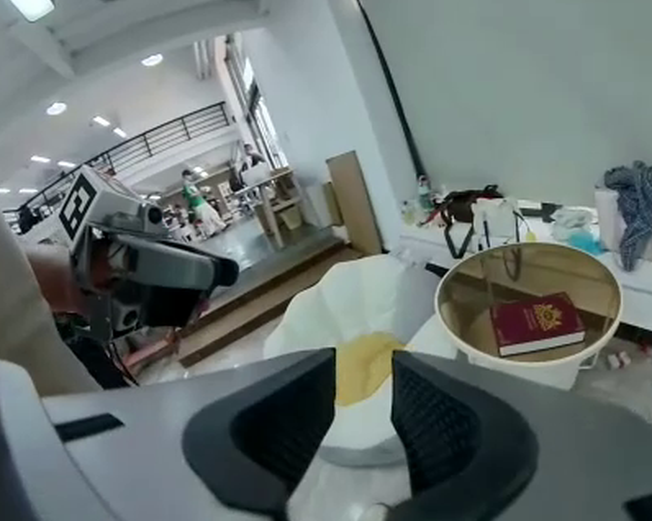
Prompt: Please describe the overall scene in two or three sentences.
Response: The scene is a large, bright indoor space with white walls, ceiling lights and a railing on an upper level. In the foreground, a gripper's dark jaws point towards a white chair and a small round table with a red book on it, while another device bearing a black-and-white marker is visible on the left. Assorted items, including bags and cloth, lie on a white surface along the wall, and people can be seen in the background.

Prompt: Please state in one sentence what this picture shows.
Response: The picture shows a wide-angle view past the dark jaws of a gripper towards a white chair with a yellow patch on its seat and a round table holding a dark red book.

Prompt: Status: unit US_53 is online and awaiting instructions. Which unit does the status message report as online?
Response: The status message reports that unit US_53 is online.

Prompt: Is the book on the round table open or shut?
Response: Shut

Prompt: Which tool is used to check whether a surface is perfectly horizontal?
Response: A spirit level

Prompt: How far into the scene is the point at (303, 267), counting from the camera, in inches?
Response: ~97.0in.

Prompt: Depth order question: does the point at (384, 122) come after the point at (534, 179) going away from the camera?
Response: Yes.

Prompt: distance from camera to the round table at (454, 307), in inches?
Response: ~33.7in.

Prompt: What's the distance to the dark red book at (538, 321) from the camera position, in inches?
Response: ~18.9in.

